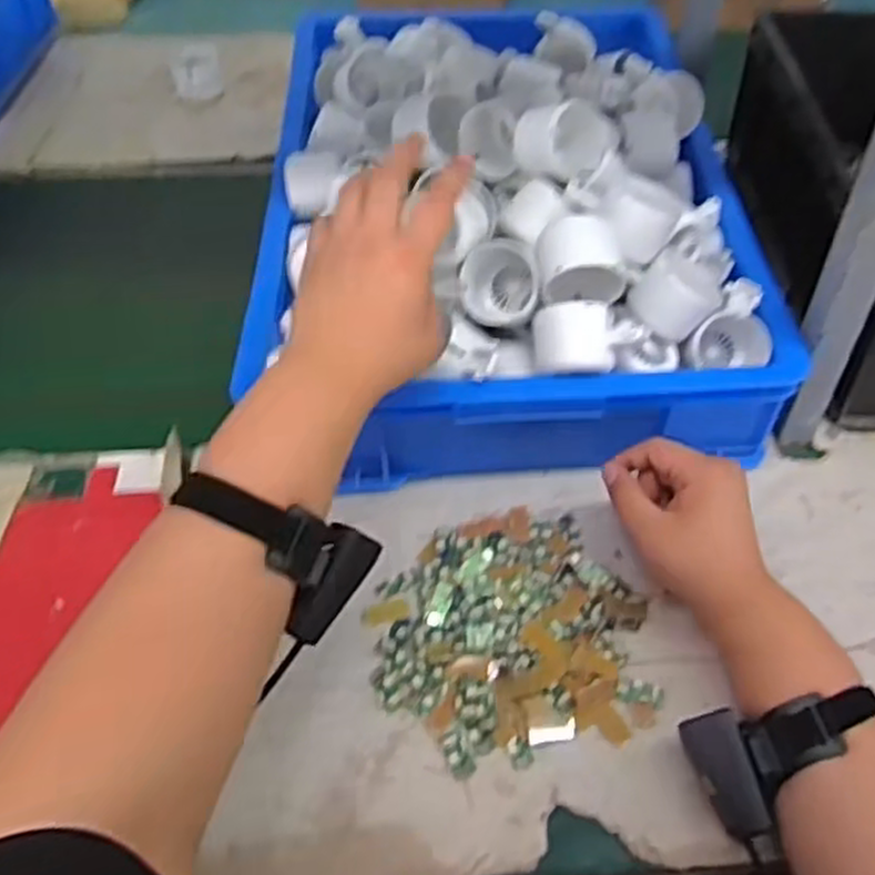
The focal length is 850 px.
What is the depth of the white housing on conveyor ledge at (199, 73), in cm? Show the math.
Opposite edges: (196, 44), (196, 104)
Physical size: about 7.6 cm
Size in pixels = 104 - 44 = 60 px
Distance = focal length * physical size / size in pixels = 850 * 7.6 / 60 = 107.7 cm
